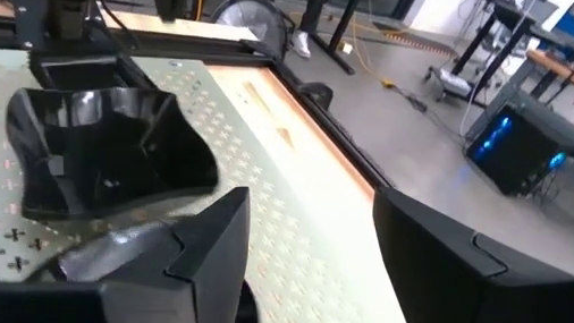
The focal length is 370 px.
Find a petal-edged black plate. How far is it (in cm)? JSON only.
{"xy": [99, 149], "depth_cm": 22.1}
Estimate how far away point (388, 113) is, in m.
2.949
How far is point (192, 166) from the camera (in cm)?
20.8
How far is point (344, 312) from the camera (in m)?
0.200
